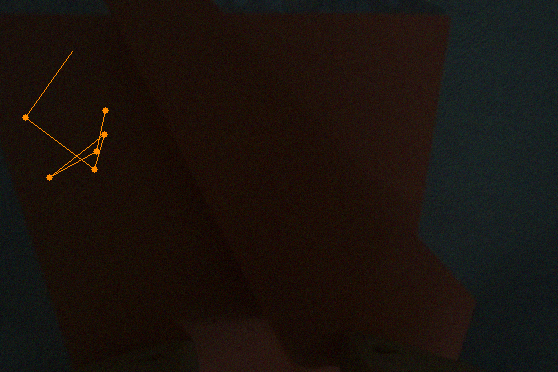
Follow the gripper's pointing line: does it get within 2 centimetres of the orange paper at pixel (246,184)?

no

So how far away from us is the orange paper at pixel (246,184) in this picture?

around 7.7 centimetres

